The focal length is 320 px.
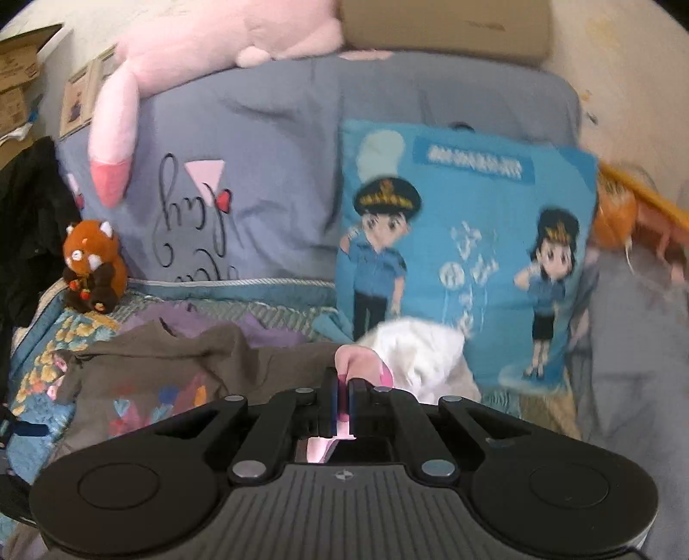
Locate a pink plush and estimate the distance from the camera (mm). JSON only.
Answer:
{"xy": [172, 56], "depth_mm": 477}

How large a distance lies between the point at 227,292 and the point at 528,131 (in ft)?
2.127

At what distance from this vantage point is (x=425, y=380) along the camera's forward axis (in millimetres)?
343

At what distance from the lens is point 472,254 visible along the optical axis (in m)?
0.399

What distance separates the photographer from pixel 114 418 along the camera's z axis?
343 millimetres

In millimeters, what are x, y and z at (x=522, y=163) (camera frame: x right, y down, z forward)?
(257, -195, 384)

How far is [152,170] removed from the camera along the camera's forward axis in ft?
1.985

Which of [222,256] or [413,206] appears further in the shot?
[222,256]

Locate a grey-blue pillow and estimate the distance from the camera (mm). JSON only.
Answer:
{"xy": [224, 142], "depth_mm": 544}

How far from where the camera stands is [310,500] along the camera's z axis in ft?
0.157

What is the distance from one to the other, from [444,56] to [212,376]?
0.606 metres

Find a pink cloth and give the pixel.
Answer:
(364,366)

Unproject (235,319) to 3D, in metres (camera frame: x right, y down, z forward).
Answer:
(-0.197, 0.038, 0.550)

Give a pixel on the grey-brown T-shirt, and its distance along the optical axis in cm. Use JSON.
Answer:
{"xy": [172, 366], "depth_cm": 38.4}

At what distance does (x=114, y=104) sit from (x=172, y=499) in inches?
31.93

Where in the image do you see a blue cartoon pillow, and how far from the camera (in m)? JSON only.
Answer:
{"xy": [465, 241], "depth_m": 0.400}

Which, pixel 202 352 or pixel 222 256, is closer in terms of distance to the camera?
pixel 202 352

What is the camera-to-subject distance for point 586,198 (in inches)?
14.58

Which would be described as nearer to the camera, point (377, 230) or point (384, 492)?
point (384, 492)

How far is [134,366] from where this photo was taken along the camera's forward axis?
0.388 metres

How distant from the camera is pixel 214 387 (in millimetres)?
337

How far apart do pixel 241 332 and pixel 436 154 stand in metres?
0.361
